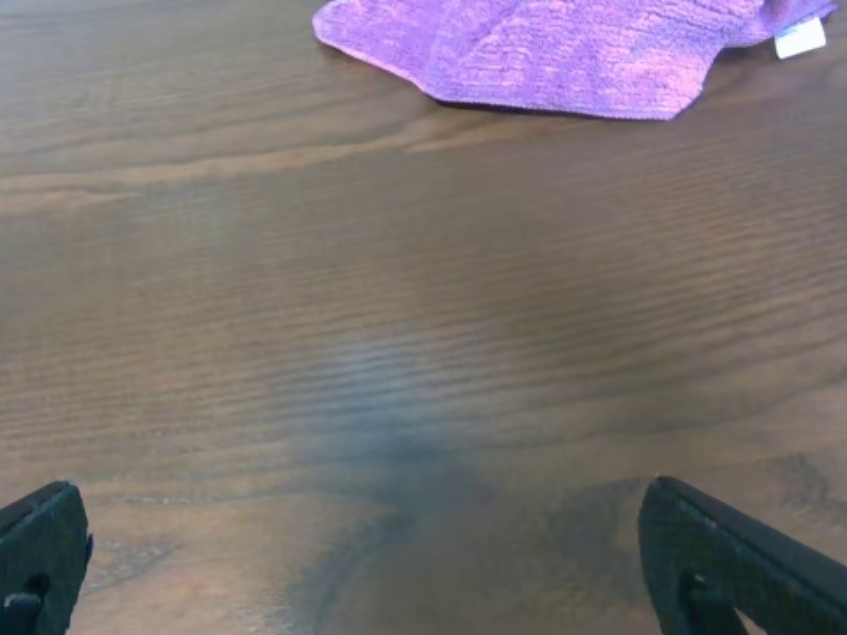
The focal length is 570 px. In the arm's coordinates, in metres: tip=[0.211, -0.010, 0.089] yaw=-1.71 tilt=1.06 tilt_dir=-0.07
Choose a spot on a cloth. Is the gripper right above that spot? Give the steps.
Cloth: at (604, 59)
Spot straight below the gripper: (392, 619)
Offset right in the picture: about 0.109 m
Offset up in the picture: about 0.228 m
Picture right, in the arm's axes = (cos(yaw), sin(yaw)) = (cos(-1.71), sin(-1.71)) = (-0.139, -0.990)
Picture up, in the arm's axes = (-sin(yaw), cos(yaw)) = (0.990, -0.139)
Move = offset right * picture right + offset up * picture up = 0.109 * (-0.139, -0.990) + 0.228 * (0.990, -0.139) = (0.211, -0.140) m
Target = tip + move = (0.211, -0.010) + (0.211, -0.140) = (0.422, -0.150) m
Distance to move = sqrt(0.211^2 + (-0.140)^2) = 0.253 m
Lined up (within 0.02 m)? 0.253 >= 0.02, so no
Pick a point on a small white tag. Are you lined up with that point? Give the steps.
Small white tag: at (802, 37)
Spot straight below the gripper: (392, 619)
Offset right in the picture: about 0.226 m
Offset up in the picture: about 0.270 m
Picture right, in the arm's axes = (cos(yaw), sin(yaw)) = (cos(-1.71), sin(-1.71)) = (-0.139, -0.990)
Picture up, in the arm's axes = (-sin(yaw), cos(yaw)) = (0.990, -0.139)
Move = offset right * picture right + offset up * picture up = 0.226 * (-0.139, -0.990) + 0.270 * (0.990, -0.139) = (0.236, -0.261) m
Target = tip + move = (0.211, -0.010) + (0.236, -0.261) = (0.447, -0.271) m
Distance to move = sqrt(0.236^2 + (-0.261)^2) = 0.352 m
Lined up (within 0.02 m)? 0.352 >= 0.02, so no
